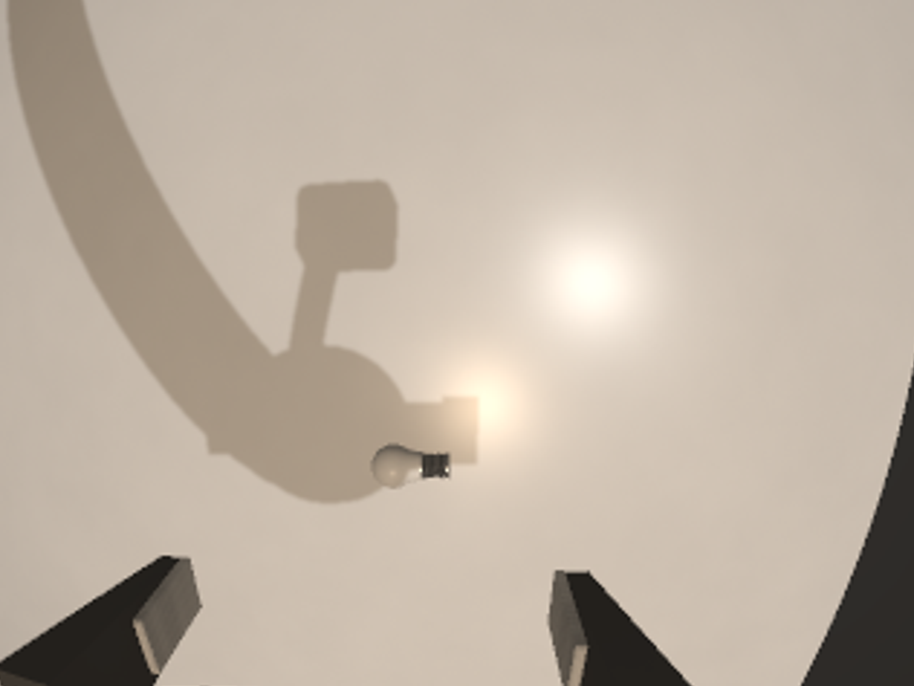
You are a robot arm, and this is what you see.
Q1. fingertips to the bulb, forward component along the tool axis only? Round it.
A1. 11 centimeters

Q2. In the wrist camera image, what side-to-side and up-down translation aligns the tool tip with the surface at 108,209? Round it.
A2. left: 15 centimeters, up: 11 centimeters

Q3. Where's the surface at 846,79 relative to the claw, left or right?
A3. right

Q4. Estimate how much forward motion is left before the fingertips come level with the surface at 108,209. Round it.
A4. 14 centimeters

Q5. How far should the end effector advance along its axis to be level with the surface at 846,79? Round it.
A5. 12 centimeters

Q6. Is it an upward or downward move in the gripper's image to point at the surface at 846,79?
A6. up

